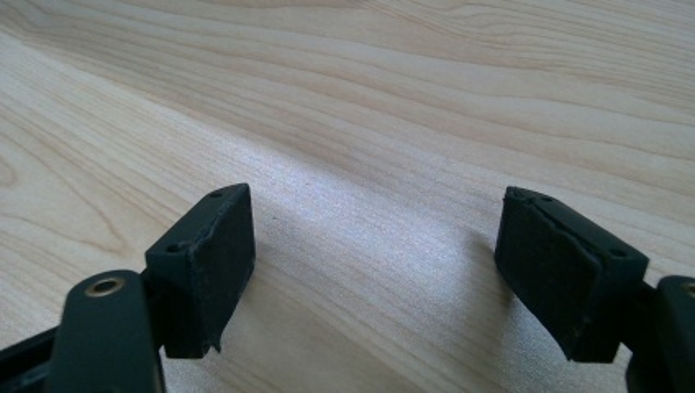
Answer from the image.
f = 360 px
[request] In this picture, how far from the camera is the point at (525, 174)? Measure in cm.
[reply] It's 11.8 cm away.
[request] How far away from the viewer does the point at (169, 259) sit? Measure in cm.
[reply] It's about 6.1 cm away.
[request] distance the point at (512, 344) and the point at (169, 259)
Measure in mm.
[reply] About 86 mm, straight-line.
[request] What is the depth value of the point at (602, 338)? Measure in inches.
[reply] 2.5 in or so.
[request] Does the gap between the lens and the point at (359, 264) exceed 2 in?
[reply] Yes.
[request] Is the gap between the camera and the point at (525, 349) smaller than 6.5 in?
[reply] Yes.
